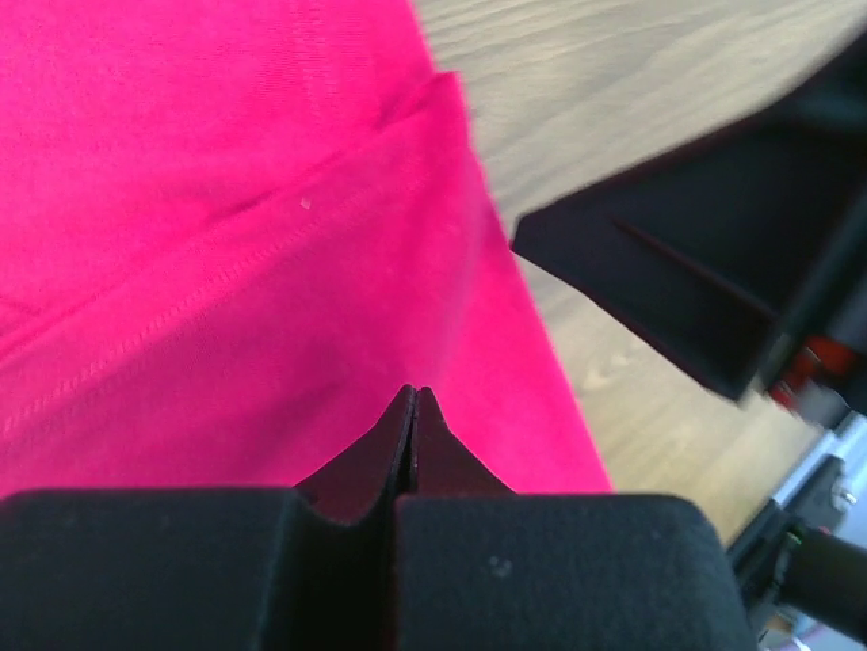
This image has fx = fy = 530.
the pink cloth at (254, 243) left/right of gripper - left
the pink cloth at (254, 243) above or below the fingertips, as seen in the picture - above
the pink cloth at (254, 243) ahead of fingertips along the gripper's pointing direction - 1.5 centimeters
